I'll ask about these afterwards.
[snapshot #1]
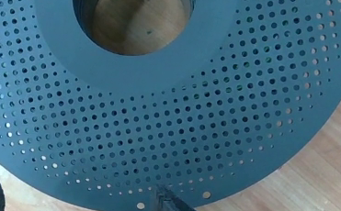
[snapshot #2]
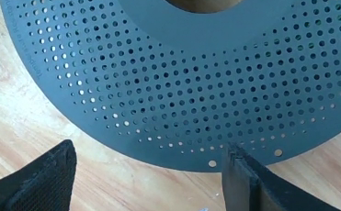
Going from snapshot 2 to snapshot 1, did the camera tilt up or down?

up

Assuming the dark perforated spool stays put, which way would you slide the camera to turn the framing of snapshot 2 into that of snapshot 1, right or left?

right

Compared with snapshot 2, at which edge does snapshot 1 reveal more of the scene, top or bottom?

top

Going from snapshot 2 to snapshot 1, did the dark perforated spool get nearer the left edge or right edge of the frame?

left edge

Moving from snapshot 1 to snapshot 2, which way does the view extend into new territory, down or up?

down

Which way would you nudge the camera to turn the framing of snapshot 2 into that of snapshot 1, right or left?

right

